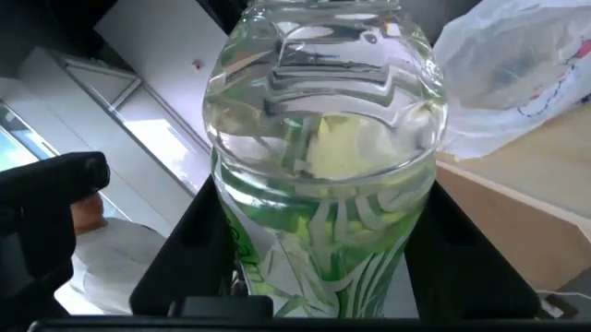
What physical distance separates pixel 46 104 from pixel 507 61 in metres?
2.034

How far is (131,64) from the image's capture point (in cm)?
273.5

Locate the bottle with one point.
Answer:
(322,138)

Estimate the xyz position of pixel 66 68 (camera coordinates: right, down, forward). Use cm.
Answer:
(-122.3, -52.6, 164.8)

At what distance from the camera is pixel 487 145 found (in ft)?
1.449

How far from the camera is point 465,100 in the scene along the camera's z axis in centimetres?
51.4

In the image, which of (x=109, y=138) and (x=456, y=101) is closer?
(x=456, y=101)

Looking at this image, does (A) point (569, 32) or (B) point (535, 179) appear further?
(A) point (569, 32)

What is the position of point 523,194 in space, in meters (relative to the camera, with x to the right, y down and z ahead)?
(0.258, 0.032, 0.339)

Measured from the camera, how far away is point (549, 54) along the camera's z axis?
1.649 feet

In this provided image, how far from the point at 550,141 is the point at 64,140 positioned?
203.5 cm

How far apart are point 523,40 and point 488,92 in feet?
0.366

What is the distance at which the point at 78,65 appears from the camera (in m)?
1.730

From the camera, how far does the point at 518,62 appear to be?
0.551 meters

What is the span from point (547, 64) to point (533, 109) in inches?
6.14

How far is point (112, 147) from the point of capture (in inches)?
68.28

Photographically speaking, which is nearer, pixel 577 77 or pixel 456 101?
pixel 577 77

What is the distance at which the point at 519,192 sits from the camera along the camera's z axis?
1.127 ft
